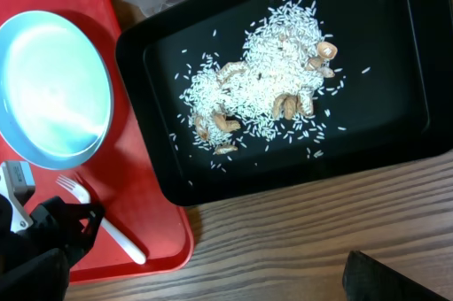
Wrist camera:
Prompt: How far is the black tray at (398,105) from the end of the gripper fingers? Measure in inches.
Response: ~9.9 inches

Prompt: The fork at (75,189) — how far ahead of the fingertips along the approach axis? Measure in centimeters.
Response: ~25.4 centimeters

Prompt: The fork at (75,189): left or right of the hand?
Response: left

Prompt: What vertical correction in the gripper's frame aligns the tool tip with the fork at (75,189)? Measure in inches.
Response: down by 4.8 inches

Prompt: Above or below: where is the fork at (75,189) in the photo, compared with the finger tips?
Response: above

